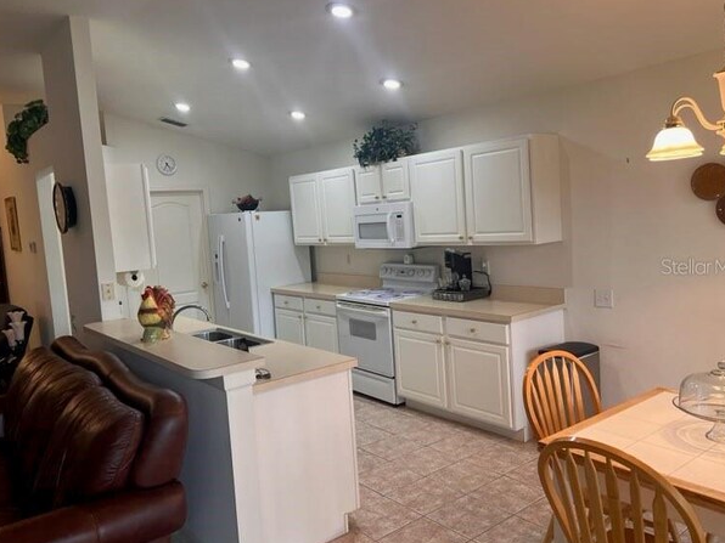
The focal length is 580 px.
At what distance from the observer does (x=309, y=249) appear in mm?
6312

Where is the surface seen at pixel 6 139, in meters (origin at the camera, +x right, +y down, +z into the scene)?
(-3.59, -1.34, 5.81)

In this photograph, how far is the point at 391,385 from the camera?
466 cm

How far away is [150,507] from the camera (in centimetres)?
208

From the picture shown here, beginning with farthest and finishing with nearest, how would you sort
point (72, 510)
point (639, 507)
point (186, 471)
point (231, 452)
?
point (186, 471) > point (231, 452) > point (72, 510) > point (639, 507)

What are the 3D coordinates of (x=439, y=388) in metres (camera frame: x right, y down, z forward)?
(0.57, 0.85, 4.23)

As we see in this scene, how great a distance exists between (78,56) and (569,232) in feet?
11.0

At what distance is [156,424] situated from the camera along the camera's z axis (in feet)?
6.94

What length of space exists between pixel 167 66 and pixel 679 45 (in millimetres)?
3314

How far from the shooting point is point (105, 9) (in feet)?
10.9

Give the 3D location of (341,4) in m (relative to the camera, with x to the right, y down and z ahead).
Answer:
(-0.11, -1.37, 2.93)

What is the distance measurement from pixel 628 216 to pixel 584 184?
1.20ft

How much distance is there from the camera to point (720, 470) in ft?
5.51

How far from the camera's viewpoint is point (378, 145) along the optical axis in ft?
15.4

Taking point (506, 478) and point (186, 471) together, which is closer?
point (186, 471)

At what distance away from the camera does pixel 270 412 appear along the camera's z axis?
8.46 feet

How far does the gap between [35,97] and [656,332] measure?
5.68 meters

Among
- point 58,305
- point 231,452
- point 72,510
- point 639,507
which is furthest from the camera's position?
point 58,305

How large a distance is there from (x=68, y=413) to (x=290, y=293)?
3.36 metres

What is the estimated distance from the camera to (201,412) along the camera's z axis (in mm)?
2592

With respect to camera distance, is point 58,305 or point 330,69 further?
point 58,305

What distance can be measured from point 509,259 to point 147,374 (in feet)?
8.70

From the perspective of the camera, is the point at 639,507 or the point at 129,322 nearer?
the point at 639,507
